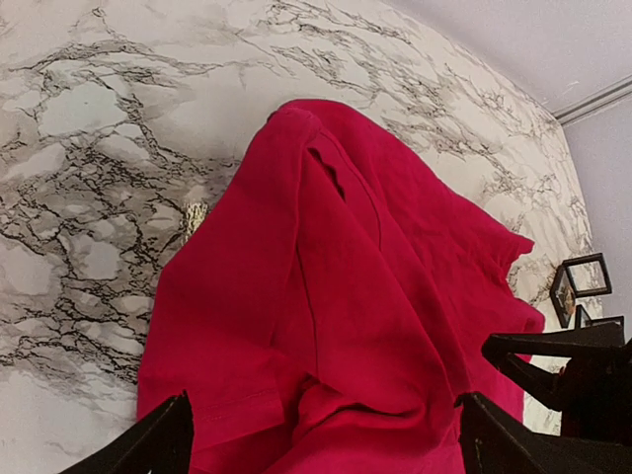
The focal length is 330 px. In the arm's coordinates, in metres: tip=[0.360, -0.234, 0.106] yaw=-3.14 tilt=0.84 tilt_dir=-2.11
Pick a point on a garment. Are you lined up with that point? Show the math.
Garment: pixel (328, 310)
Spot straight below the gripper: (244, 378)
Error right in the picture ~ 0.032 m
Error up in the picture ~ 0.038 m
Picture right, in the arm's axes = (cos(yaw), sin(yaw)) = (cos(-3.14), sin(-3.14)) = (-1.000, -0.002)
Picture up, in the arm's axes = (-sin(yaw), cos(yaw)) = (0.002, -1.000)
Move = error right * picture right + error up * picture up = 0.032 * (-1.000, -0.002) + 0.038 * (0.002, -1.000) = (-0.032, -0.038) m
Goal = tip + move = (0.360, -0.234) + (-0.032, -0.038) = (0.328, -0.272) m
Distance to move = sqrt((-0.032)**2 + (-0.038)**2) = 0.050 m
Lined up (within 0.02 m)? 0.050 >= 0.02, so no
